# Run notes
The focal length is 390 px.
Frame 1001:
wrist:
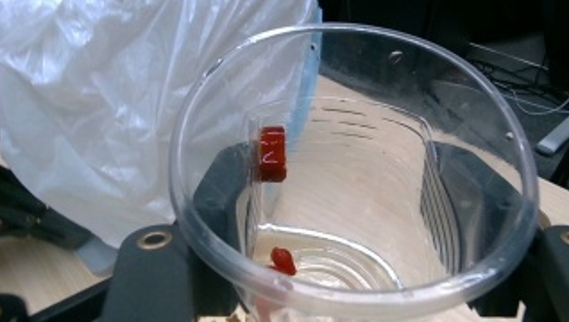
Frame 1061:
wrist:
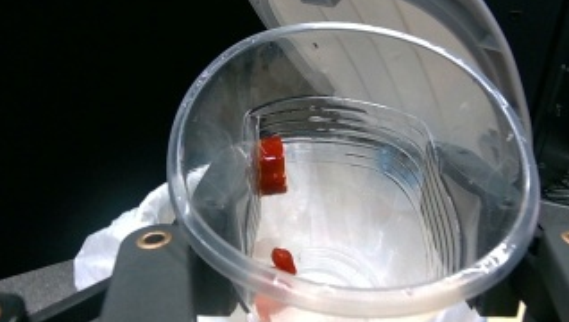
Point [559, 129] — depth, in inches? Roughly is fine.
62

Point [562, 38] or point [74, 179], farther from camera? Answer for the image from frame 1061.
point [562, 38]

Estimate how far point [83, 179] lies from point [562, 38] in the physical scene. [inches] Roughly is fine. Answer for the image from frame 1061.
61

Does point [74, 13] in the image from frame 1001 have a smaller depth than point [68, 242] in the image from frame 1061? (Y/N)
Y

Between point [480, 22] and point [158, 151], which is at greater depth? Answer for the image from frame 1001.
point [480, 22]

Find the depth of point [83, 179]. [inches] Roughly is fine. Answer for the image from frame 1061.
35

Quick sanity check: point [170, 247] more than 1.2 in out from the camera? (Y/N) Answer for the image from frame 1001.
Y

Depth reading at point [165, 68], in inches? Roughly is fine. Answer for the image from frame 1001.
9

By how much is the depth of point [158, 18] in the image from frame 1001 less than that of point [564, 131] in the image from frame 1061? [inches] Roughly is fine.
57

